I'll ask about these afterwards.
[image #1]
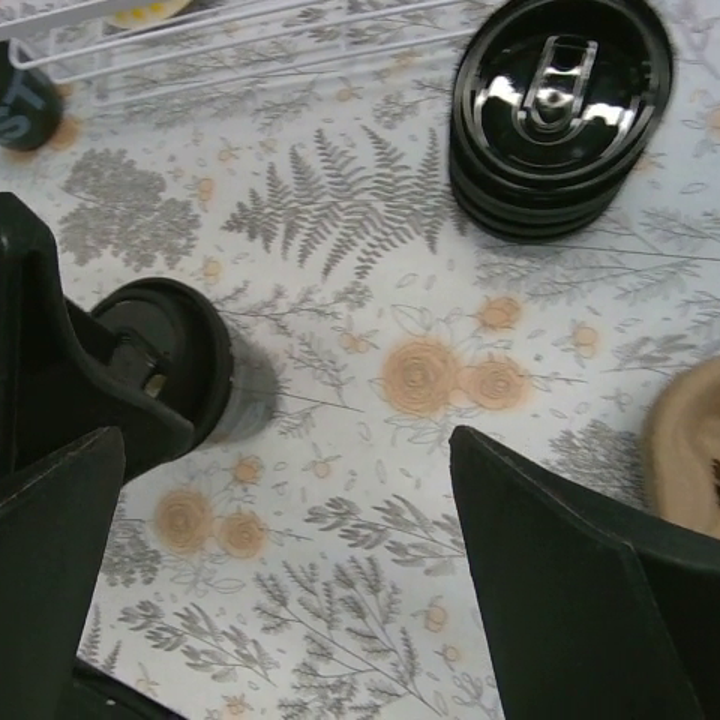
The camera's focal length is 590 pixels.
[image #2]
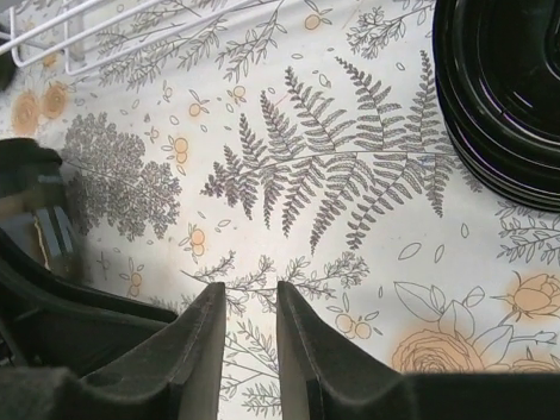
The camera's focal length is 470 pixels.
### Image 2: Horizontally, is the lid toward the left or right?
left

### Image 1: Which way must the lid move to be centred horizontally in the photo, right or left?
left

